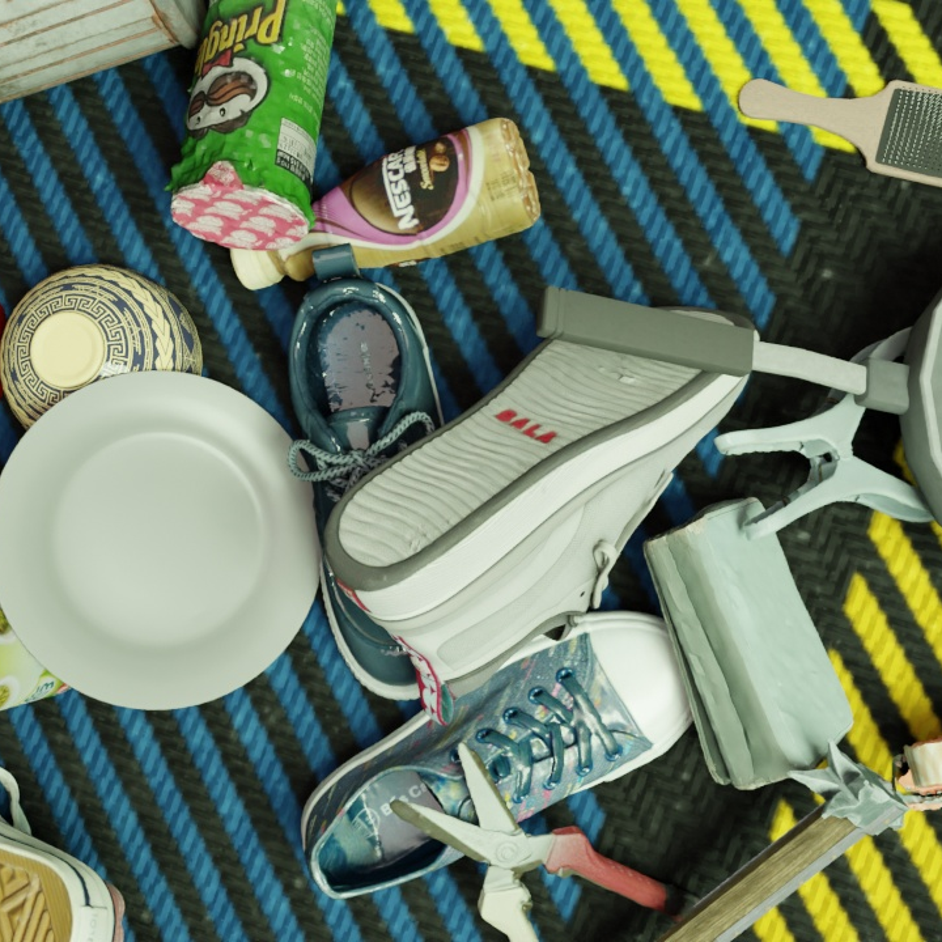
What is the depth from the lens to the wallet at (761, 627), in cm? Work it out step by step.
Edge pixels: (702, 513), (789, 775)
Real span across the view ≈ 13.6 cm
Span in the image = sqrt((789 - 702)^2 + (775 - 513)^2) = 276 px
Focal length ≈ 1200 px
Depth = focal length * real span / span in the image = 1200 * 13.6 / 276 = 59.1 cm
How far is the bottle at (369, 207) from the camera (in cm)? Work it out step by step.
Edge pixels: (232, 264), (528, 164)
Real span across the view ≈ 16.8 cm
Span in the image = sqrt((528 - 232)^2 + (264 - 164)^2) = 312 px
Depth = focal length * real span / span in the image = 1200 * 16.8 / 312 = 64.6 cm
